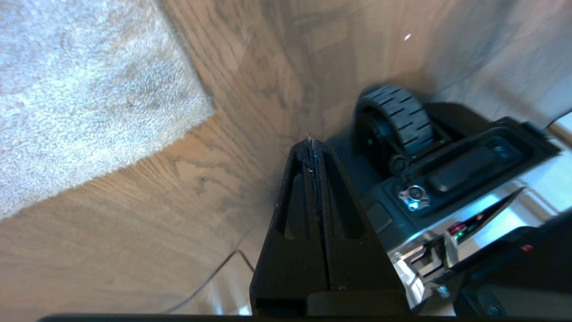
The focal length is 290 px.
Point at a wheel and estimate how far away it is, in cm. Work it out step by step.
Location: (392, 114)
Edges: (356, 120), (430, 120)
Size in the image = 430 - 356 = 74 px
Physical size ≈ 11.7 cm
Distance from the camera = focal length · physical size / size in the image = 290 · 11.7 / 74 = 45.9 cm
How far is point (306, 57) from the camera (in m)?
0.392
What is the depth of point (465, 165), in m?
0.370
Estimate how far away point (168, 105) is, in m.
0.331
